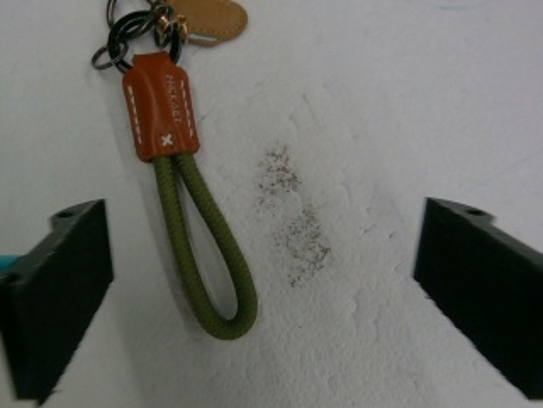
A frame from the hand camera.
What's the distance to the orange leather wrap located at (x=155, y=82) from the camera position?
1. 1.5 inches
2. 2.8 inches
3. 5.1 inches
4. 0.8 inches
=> 3
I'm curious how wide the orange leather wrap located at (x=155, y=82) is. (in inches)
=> 0.9 inches
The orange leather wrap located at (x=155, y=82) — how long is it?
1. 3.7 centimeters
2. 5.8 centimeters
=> 1
